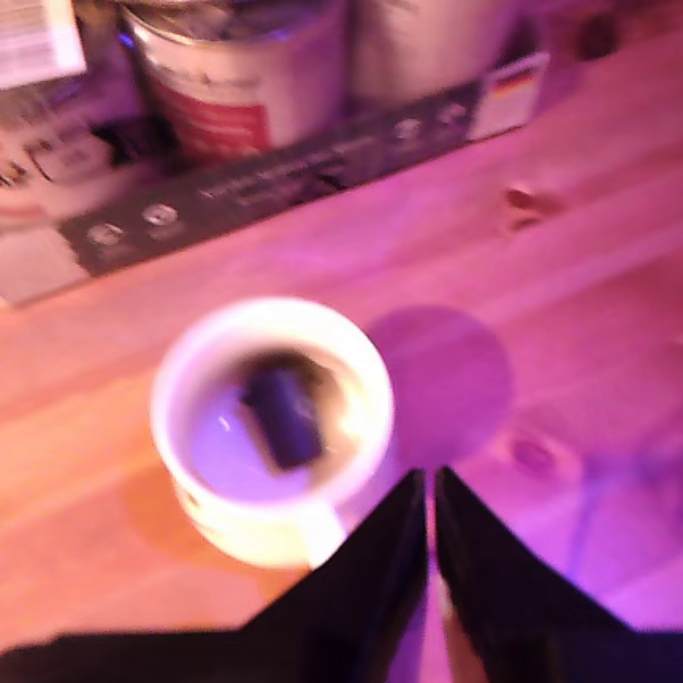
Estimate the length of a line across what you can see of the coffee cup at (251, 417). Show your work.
Physical size ~ 8.3 cm
Endpoints: (157, 372), (371, 475)
Size in the image = sqrt((371 - 157)**2 + (475 - 372)**2) = 237 px
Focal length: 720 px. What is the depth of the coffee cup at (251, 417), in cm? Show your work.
Distance from the camera = focal length * physical size / size in the image = 720 * 8.3 / 237 = 25.2 cm
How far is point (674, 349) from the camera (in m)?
0.373
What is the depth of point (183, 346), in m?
0.258
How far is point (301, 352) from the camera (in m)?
0.290
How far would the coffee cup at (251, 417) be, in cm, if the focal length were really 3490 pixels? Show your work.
Distance from the camera = focal length * physical size / size in the image = 3490 * 8.3 / 237 = 122.2 cm
